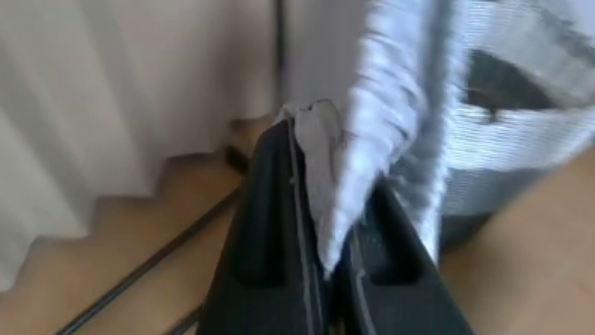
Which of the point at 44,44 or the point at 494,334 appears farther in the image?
the point at 494,334

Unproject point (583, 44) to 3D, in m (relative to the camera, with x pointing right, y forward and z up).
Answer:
(0.538, 0.965, 0.234)

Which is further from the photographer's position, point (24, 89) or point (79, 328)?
point (79, 328)

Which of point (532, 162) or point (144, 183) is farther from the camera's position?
point (144, 183)

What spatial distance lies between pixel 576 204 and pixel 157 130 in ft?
3.276

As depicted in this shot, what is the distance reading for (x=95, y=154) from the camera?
3.346 feet

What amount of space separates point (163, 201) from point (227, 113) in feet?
0.872

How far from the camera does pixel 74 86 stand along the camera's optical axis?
87.5cm

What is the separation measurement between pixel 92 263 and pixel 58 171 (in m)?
0.235

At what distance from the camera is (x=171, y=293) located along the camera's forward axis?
1.041 meters

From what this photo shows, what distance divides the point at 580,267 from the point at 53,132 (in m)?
1.129

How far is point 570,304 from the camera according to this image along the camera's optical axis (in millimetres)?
1060

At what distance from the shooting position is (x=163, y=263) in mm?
1084

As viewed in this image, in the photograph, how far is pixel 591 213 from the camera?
1.198 m

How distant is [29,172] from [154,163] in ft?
0.985

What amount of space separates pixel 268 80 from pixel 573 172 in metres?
0.788

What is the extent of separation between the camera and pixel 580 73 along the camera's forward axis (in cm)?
97.8

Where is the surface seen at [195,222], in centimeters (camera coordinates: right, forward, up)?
(-23.9, 114.6, -12.6)

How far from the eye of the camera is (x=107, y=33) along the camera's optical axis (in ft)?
2.831

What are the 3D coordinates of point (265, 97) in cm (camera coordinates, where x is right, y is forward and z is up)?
(-8.6, 126.2, 18.0)

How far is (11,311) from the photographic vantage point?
1005 mm
